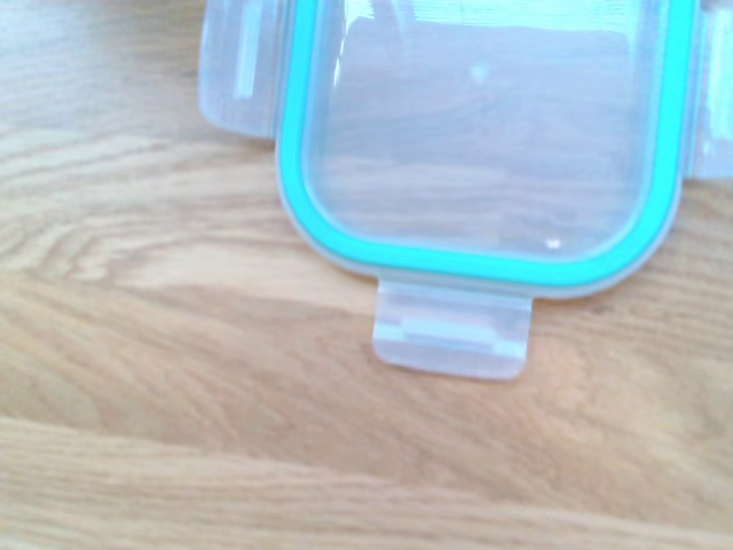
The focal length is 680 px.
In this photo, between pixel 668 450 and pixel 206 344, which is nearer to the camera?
pixel 668 450

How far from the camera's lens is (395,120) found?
23.2 cm

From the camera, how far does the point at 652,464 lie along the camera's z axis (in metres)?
0.217

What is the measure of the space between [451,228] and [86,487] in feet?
0.513

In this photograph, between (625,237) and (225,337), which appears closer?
(625,237)

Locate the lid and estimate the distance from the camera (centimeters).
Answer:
(481, 138), 22.8 centimeters

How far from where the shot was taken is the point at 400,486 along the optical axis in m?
0.228

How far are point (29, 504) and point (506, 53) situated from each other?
228mm

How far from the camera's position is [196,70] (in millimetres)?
243

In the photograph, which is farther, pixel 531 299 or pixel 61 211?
pixel 61 211

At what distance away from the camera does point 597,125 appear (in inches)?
8.79

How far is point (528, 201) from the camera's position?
0.225 meters

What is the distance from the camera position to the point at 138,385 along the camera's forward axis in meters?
0.242

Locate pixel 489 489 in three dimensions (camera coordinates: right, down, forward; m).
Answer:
(0.037, 0.068, 0.224)

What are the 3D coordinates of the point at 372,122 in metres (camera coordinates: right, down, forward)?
(-0.001, -0.054, 0.233)

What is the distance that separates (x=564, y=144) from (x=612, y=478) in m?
0.107

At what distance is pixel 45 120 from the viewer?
25.0 centimetres

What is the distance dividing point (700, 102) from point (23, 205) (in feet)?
0.766
